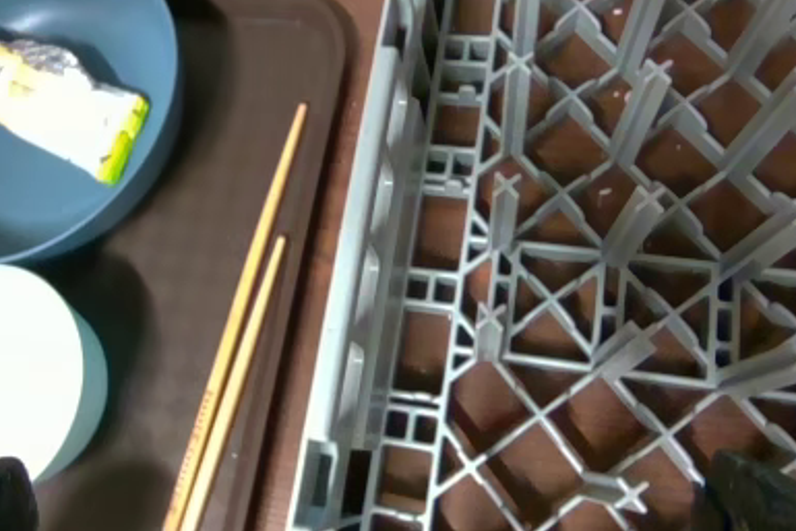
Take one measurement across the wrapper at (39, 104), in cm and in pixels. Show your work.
Real span ≈ 5.9 cm
Endpoints: (21, 137), (69, 50)
Span in pixels = √((69 - 21)² + (137 - 50)²) = 99 px
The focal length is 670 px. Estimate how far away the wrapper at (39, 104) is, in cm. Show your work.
Distance = focal length × real span / span in pixels = 670 × 5.9 / 99 = 39.9 cm
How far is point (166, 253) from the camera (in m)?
0.377
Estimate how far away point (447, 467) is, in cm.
31.2
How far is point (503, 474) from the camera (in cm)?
31.1
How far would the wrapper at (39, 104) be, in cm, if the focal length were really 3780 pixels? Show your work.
Distance = focal length × real span / span in pixels = 3780 × 5.9 / 99 = 225.3 cm
